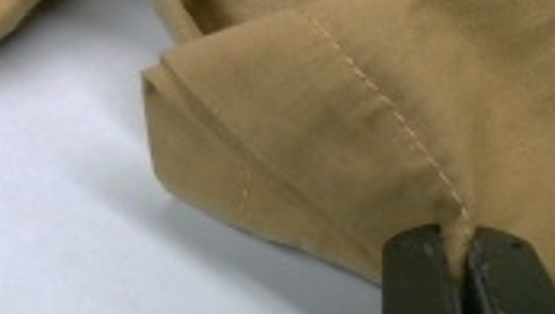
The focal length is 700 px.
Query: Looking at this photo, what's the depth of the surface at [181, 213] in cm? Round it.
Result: ~14 centimetres
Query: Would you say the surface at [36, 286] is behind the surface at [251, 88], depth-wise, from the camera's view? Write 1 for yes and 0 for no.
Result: 1
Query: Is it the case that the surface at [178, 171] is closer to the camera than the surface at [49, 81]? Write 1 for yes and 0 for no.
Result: 1
